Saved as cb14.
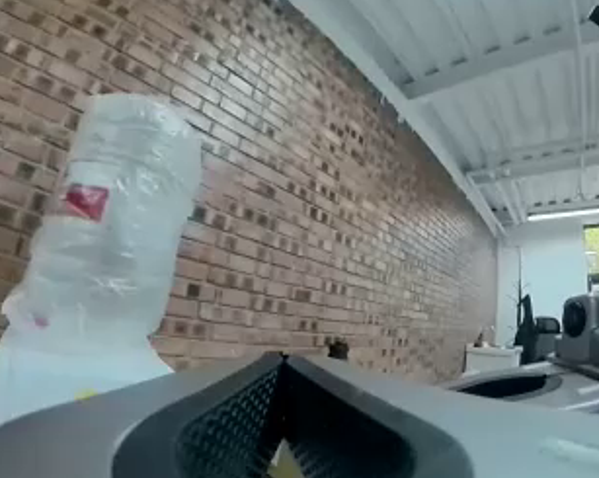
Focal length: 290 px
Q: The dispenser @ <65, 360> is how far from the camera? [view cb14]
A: 1.1 feet
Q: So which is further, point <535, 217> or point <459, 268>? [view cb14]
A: point <535, 217>
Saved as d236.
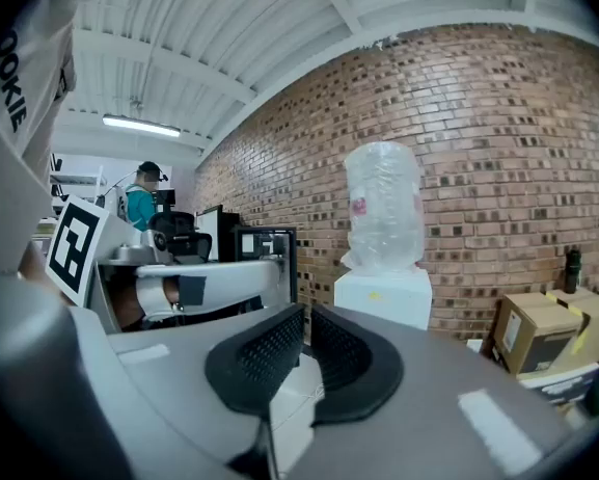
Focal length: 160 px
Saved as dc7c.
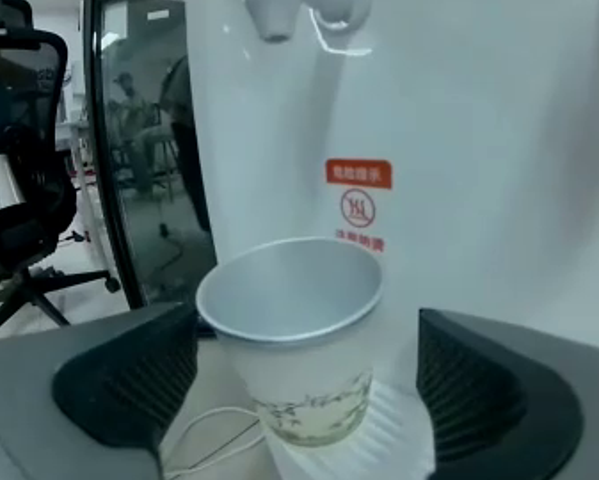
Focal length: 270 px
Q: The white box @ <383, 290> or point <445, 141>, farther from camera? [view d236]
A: point <445, 141>
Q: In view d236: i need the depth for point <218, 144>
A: 7.0 feet
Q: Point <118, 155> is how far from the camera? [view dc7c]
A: 1.9 feet
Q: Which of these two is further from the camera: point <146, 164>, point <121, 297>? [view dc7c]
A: point <121, 297>
